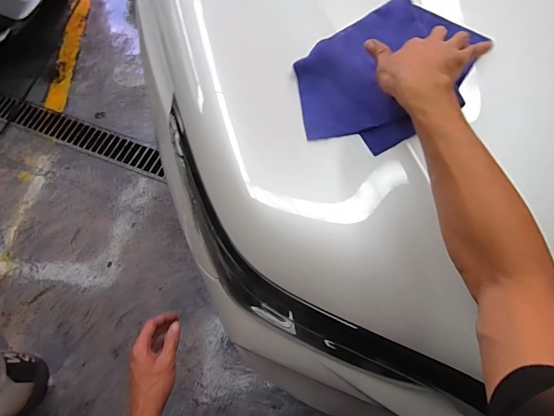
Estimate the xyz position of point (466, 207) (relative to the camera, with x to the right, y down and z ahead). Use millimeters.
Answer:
(195, 0, 369)

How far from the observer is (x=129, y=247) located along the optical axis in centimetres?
177.9

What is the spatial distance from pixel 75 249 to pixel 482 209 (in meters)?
1.918

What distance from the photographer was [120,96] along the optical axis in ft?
7.534

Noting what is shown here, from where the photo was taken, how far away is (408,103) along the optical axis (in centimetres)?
42.7

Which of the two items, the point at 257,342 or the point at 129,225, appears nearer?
the point at 257,342

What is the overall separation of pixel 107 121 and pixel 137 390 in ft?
7.044

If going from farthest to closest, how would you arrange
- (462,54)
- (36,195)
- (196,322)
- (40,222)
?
(36,195) → (40,222) → (196,322) → (462,54)

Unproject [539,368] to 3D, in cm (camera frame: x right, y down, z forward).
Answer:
(17.7, 10.9, 24.3)

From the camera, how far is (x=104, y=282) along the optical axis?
5.609ft

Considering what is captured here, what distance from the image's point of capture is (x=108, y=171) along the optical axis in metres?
1.998

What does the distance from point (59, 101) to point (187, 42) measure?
7.044ft

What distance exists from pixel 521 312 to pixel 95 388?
5.704 ft

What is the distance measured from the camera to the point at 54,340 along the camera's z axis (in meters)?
1.567

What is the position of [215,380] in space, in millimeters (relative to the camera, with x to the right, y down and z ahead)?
(-275, 757, 1472)

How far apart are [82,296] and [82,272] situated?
0.413 ft

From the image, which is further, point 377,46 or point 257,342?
point 257,342

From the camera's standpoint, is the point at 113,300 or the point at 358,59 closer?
the point at 358,59

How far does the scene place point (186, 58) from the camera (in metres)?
0.668

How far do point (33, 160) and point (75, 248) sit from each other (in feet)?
2.487

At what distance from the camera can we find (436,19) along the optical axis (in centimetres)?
57.1

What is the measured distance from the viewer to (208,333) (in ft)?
5.100

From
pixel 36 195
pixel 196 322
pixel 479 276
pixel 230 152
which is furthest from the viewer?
pixel 36 195
